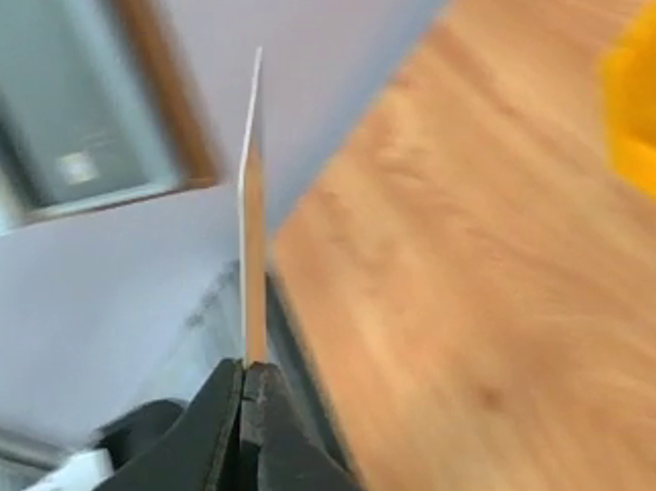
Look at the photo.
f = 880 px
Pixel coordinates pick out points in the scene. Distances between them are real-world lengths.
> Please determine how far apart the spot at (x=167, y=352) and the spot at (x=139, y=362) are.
33mm
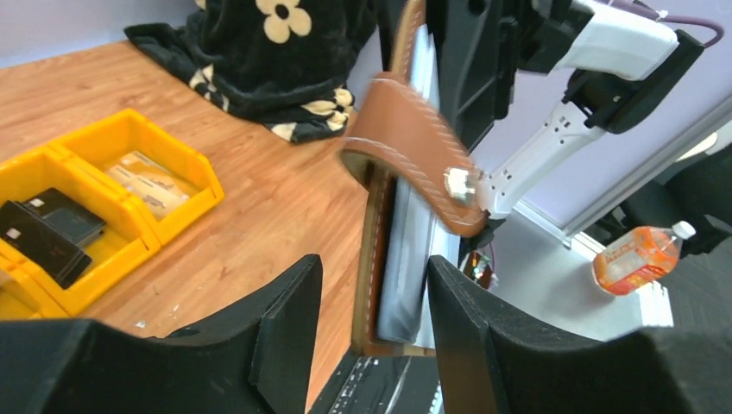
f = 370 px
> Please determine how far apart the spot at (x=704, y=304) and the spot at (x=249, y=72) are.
3228mm
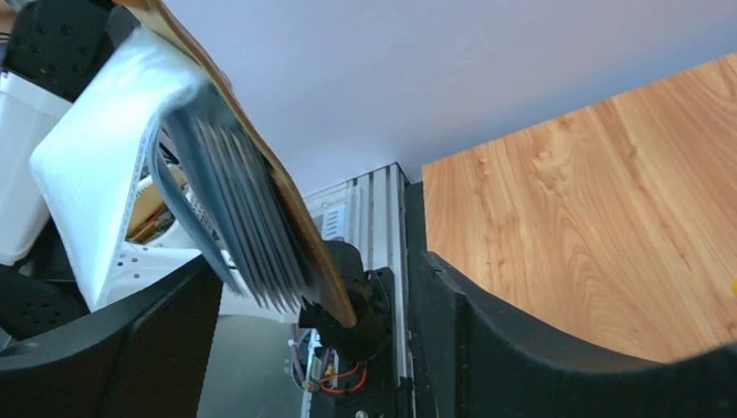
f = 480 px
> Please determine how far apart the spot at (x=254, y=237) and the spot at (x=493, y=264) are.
464mm
